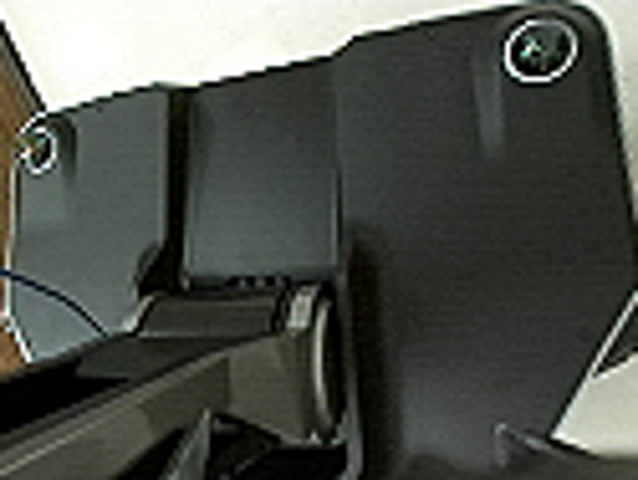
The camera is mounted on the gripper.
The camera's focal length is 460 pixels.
Q: More than 27 inches between the camera and point column 242, row 181?
A: No
Q: i need the depth for point column 237, row 227
(in inches) Round it. Spell it out.
A: Twenty inches
Q: How far back from the lens is point column 278, row 145 in inches? Round it. Spell it out.
A: Twenty inches
